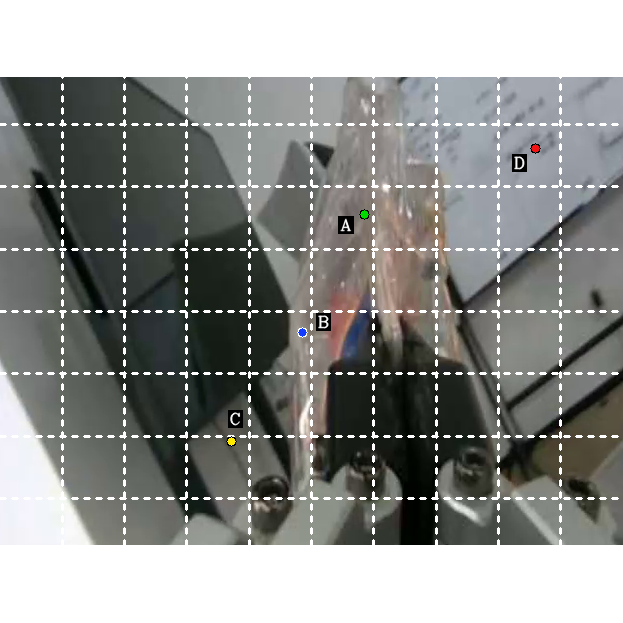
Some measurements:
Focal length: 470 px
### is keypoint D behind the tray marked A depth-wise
Yes.

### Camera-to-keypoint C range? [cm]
About 124 centimeters.

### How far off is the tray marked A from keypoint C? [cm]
About 115 centimeters.

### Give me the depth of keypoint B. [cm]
About 16 centimeters.

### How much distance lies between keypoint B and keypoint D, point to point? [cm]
About 296 centimeters.

